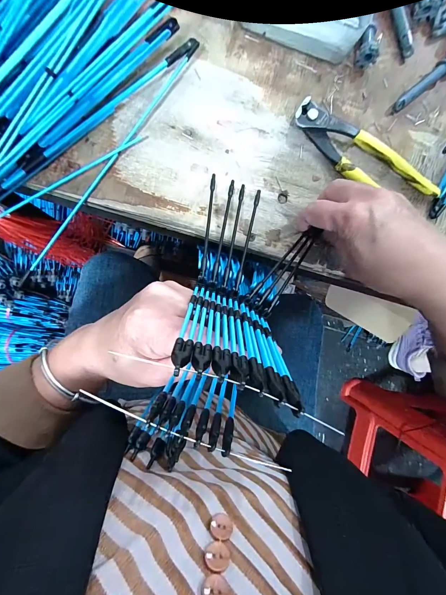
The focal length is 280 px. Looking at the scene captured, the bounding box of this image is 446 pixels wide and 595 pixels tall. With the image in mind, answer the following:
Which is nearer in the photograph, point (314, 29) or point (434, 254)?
point (434, 254)

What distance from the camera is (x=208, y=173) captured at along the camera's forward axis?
268 mm

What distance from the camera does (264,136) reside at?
0.278 metres

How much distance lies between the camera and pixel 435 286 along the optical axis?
0.183 m

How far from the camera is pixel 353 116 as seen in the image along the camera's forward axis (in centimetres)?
29.0

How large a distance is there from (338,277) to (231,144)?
165mm

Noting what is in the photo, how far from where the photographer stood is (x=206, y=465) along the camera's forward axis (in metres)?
0.191

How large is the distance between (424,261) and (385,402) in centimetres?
98.1

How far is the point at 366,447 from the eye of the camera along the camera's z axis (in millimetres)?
939

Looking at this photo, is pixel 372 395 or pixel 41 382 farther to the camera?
pixel 372 395

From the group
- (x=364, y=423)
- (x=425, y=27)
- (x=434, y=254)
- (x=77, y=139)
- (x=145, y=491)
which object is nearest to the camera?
(x=145, y=491)

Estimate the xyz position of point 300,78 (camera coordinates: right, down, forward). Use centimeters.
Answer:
(7.7, -21.7, 28.4)

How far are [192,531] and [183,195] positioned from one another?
24.5 centimetres

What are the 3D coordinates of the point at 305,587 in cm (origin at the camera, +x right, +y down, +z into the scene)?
(3.9, 13.8, 13.5)

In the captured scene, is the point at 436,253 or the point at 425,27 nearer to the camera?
the point at 436,253

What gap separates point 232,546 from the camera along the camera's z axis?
5.64 inches

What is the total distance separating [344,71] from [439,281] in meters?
0.246

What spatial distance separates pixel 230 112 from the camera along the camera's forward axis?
27.3 centimetres

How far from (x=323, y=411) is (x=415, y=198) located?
100.0 cm

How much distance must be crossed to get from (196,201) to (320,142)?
135 millimetres

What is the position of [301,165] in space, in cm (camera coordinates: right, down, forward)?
(7.7, -12.9, 28.1)

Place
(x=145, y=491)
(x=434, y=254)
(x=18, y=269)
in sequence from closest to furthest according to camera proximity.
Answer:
(x=145, y=491) → (x=434, y=254) → (x=18, y=269)

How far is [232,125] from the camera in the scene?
27.3 cm
